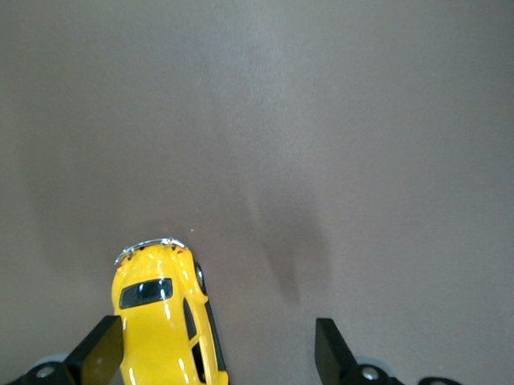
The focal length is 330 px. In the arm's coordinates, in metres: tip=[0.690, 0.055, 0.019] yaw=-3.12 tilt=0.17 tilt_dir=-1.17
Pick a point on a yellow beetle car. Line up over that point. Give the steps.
Yellow beetle car: pixel (172, 365)
Spot straight below the gripper: (226, 314)
Offset right in the picture ≈ -0.019 m
Offset up in the picture ≈ -0.012 m
Picture right, in the arm's axes = (cos(yaw), sin(yaw)) = (cos(-3.12), sin(-3.12)) = (-1.000, -0.022)
Picture up, in the arm's axes = (-sin(yaw), cos(yaw)) = (0.022, -1.000)
Move = offset right × picture right + offset up × picture up = -0.019 × (-1.000, -0.022) + (-0.012) × (0.022, -1.000) = (0.019, 0.012) m
Target = tip + move = (0.690, 0.055) + (0.019, 0.012) = (0.709, 0.067) m
Length of the move = √(0.019² + 0.012²) = 0.022 m
Lined up before the move (within 0.02 m)? 0.022 ≥ 0.02, so no
